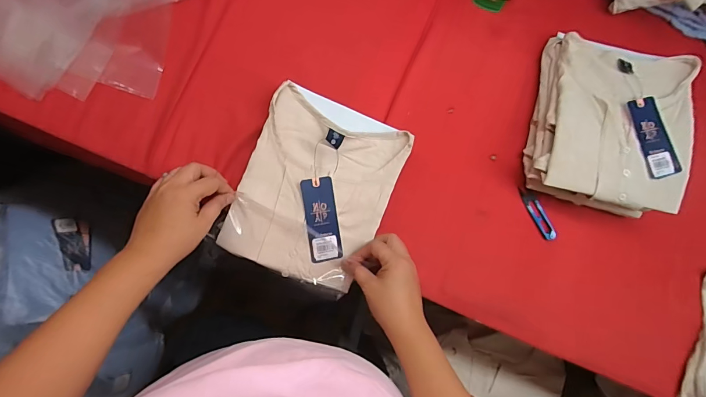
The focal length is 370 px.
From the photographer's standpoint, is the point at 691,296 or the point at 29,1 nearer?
the point at 29,1

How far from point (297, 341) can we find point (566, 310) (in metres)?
0.51

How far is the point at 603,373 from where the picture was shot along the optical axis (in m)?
0.65

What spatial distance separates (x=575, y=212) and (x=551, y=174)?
13.1cm

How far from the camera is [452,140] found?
0.60 metres

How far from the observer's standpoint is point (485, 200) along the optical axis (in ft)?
2.02

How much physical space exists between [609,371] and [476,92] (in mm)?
544

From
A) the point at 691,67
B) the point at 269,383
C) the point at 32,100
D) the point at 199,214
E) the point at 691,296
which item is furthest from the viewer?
the point at 691,296

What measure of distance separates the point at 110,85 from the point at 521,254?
2.274 feet

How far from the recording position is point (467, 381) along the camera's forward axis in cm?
79.3

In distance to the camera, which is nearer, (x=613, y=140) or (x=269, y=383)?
(x=269, y=383)

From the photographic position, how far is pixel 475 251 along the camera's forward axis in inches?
24.39

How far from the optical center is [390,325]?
1.527 feet

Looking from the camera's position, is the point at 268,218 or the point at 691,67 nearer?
the point at 268,218

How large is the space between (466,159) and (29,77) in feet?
2.13

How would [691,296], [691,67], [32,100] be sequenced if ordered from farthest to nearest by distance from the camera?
[691,296] → [691,67] → [32,100]

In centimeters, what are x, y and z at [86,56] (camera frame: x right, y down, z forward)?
(-37.6, -20.1, 51.9)

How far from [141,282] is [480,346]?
26.88 inches

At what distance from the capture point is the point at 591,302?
2.161 feet

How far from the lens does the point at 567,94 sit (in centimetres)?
55.9

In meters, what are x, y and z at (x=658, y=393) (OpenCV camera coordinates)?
(0.535, 0.342, 0.643)

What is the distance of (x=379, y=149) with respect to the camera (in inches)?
21.54

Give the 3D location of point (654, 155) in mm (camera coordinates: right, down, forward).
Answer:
(447, -63, 544)
